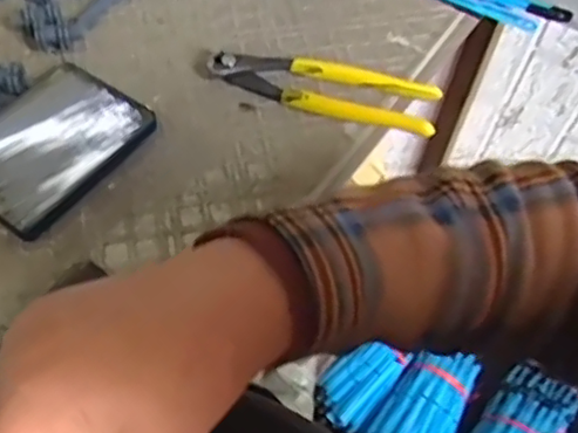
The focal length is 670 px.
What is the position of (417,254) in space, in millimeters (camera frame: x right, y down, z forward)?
(48, 15, 260)

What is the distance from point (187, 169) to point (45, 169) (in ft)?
0.314

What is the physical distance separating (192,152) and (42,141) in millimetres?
104

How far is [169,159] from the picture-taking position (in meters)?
0.458

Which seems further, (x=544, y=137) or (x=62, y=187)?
(x=544, y=137)

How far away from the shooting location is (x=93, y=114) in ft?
1.526

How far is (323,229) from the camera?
0.801ft

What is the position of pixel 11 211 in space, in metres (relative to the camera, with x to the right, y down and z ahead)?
(-0.181, -0.004, 0.419)

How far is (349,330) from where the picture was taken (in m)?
0.236

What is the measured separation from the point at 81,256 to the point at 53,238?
0.027 metres

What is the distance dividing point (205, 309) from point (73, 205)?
248 mm

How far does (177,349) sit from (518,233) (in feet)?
0.485

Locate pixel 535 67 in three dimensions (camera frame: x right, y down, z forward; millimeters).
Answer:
(280, -171, 815)

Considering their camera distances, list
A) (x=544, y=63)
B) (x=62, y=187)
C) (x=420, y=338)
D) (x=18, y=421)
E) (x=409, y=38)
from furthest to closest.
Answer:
1. (x=544, y=63)
2. (x=409, y=38)
3. (x=62, y=187)
4. (x=420, y=338)
5. (x=18, y=421)

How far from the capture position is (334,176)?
467 millimetres

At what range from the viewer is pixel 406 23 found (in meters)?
0.542

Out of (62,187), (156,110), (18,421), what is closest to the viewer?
(18,421)

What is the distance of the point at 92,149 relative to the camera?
45.0cm

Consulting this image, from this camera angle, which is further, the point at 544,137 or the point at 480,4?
the point at 544,137

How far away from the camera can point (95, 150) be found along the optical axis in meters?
0.449

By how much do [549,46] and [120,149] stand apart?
0.539 metres

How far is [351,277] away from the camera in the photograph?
237mm

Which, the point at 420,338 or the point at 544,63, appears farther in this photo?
the point at 544,63
